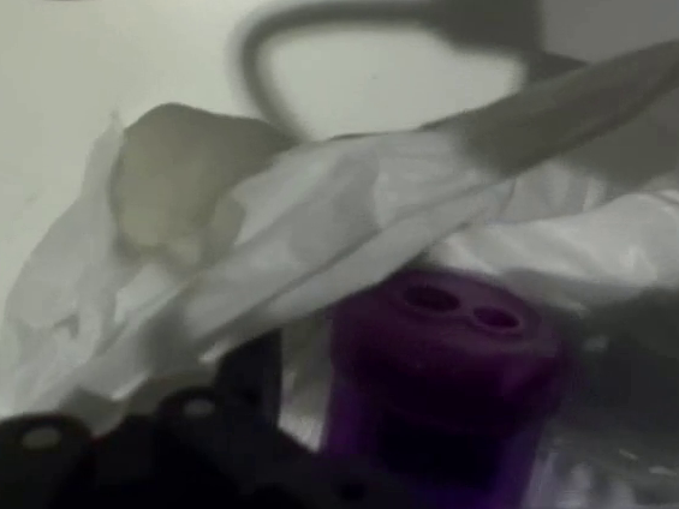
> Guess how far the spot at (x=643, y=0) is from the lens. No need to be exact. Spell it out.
One hundred sixty-seven millimetres.
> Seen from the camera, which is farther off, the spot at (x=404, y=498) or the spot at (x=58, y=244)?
The spot at (x=58, y=244).
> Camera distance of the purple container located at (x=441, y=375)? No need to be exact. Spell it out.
One hundred fifty-three millimetres.
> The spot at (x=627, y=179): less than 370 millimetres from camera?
Yes.
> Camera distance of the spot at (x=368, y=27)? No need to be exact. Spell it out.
One hundred seventy-seven millimetres.
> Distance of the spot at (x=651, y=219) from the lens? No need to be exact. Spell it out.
One hundred seventy-six millimetres.
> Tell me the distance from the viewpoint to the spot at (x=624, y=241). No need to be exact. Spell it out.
One hundred seventy-eight millimetres.
